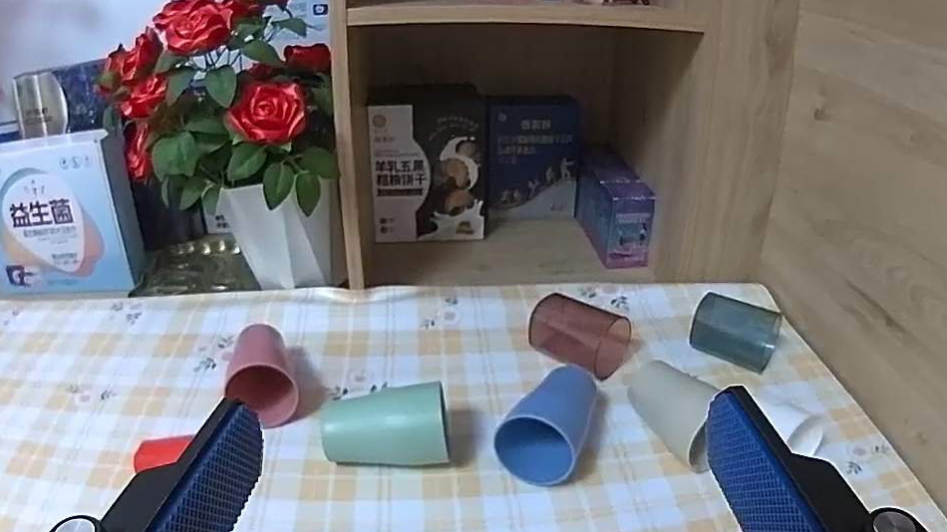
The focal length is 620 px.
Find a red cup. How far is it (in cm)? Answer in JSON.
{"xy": [579, 335], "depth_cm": 61.3}
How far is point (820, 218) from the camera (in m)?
0.64
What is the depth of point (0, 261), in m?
0.76
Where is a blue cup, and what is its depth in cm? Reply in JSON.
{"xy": [529, 455], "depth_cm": 50.7}
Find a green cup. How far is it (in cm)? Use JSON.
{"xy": [397, 424], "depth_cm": 48.1}
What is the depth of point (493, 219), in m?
1.03
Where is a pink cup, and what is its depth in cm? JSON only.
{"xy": [258, 380], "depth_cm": 57.2}
